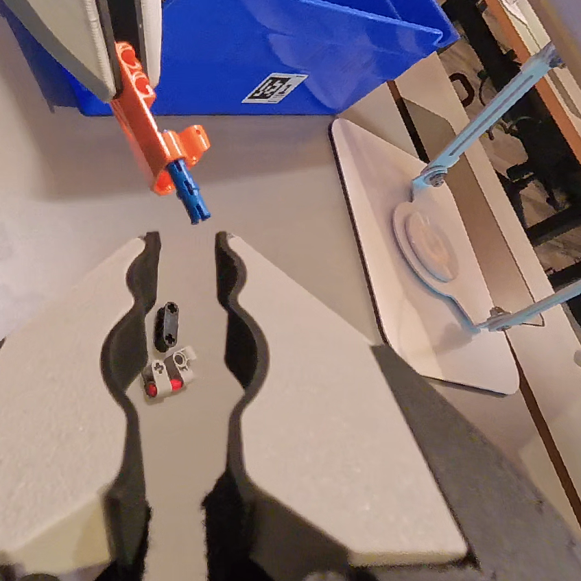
For this image, determine the depth of the blue pin at (188, 189).
Options: 27.2 cm | 119.8 cm | 57.1 cm | 13.0 cm
Answer: 13.0 cm
For this image, determine the depth of point (479, 237).
Options: 101.2 cm | 33.1 cm | 57.9 cm
Answer: 57.9 cm
For this image, determine the depth of point (366, 127).
Options: 130.5 cm | 51.5 cm | 207.7 cm | 82.0 cm
Answer: 51.5 cm
For this image, determine the depth of point (409, 315).
Options: 41.0 cm | 69.7 cm
Answer: 41.0 cm
For this image, determine the depth of point (272, 498).
Options: 3.9 cm | 12.7 cm | 7.0 cm | 23.1 cm
Answer: 7.0 cm
For this image, determine the depth of point (232, 177).
Options: 34.4 cm | 21.4 cm | 13.3 cm | 8.3 cm
Answer: 34.4 cm
how far away is point (407, 140) from the camera in this shot
Options: 56.6 cm | 81.3 cm | 116.7 cm
Answer: 56.6 cm
